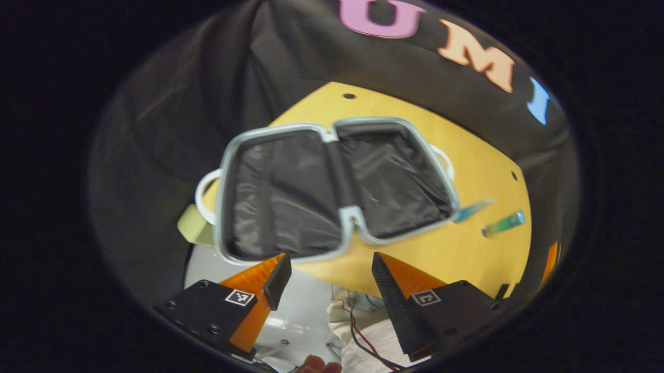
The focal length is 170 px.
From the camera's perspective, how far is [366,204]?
32.7 centimetres

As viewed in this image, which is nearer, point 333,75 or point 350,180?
point 350,180

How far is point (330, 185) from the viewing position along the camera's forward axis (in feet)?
0.94

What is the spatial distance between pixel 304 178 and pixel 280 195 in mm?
56

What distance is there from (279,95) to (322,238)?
879 mm

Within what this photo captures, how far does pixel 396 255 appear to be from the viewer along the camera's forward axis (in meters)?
0.28

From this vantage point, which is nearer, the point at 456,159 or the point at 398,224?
the point at 398,224

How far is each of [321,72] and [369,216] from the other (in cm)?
74.9

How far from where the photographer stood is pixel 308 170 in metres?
0.30

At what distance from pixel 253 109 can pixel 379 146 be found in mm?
732

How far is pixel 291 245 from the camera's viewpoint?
248mm

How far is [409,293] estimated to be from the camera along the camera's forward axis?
0.07m

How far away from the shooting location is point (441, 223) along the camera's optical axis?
254mm

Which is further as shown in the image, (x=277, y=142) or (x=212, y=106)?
(x=212, y=106)

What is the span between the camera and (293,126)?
1.115ft

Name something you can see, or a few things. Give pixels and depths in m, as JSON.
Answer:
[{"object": "suitcase", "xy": [337, 187], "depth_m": 0.272}, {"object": "worktop", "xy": [467, 243], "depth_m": 0.288}]

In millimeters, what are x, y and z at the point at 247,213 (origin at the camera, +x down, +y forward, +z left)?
(48, 264, 151)

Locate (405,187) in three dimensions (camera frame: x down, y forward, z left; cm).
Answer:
(-0.6, 35.6, -16.9)
